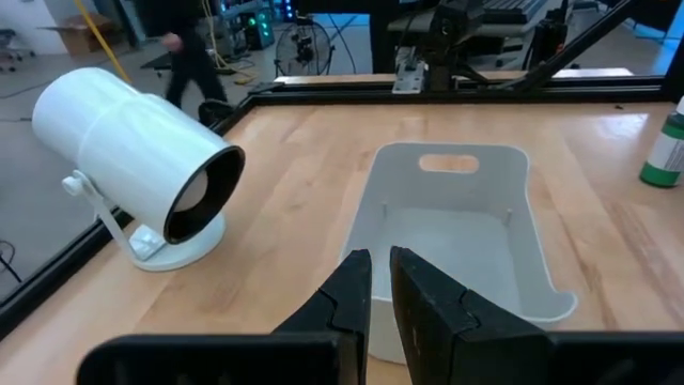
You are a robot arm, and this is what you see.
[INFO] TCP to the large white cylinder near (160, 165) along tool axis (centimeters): 17.7
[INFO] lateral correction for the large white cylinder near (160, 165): left
